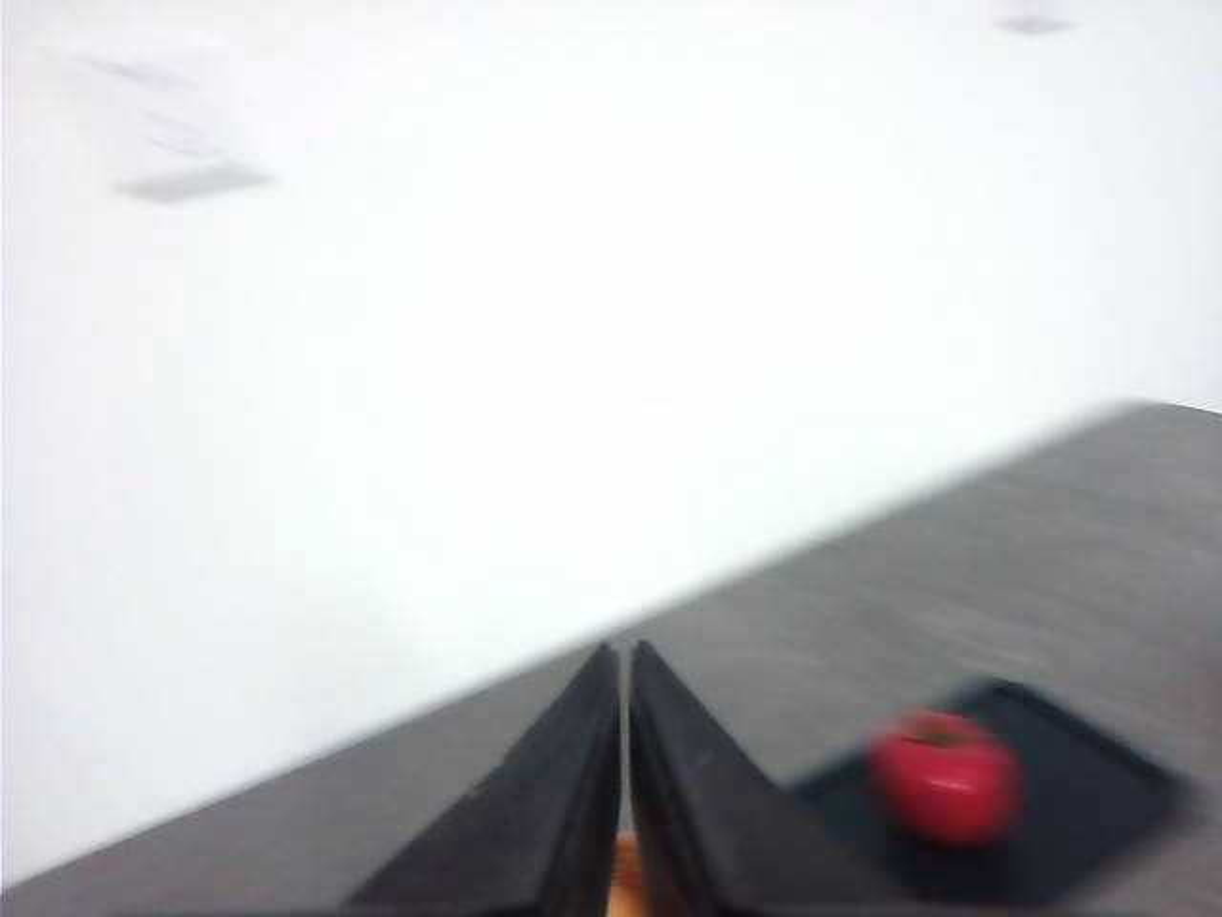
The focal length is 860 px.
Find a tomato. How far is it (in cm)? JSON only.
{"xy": [944, 774], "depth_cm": 55.5}
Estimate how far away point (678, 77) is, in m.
0.761
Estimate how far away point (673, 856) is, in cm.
8.5
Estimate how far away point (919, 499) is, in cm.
103.3
